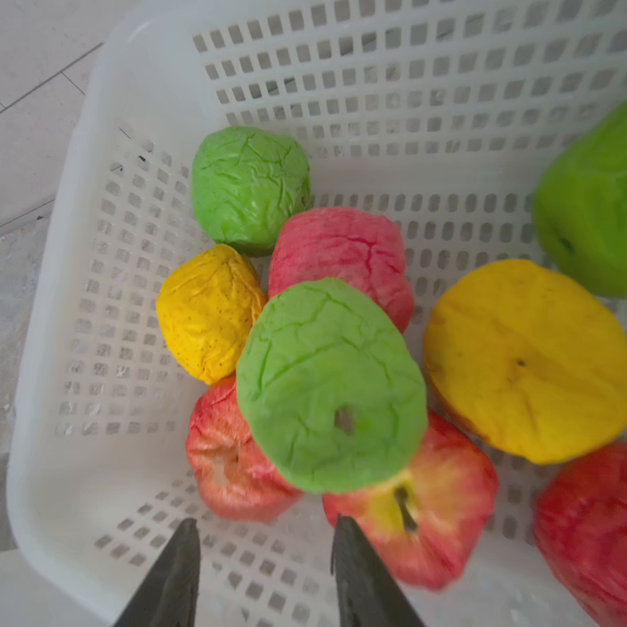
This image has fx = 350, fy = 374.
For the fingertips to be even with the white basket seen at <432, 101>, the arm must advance fourteen centimetres.
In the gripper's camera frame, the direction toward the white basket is up.
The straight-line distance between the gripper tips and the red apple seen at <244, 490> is eight centimetres.
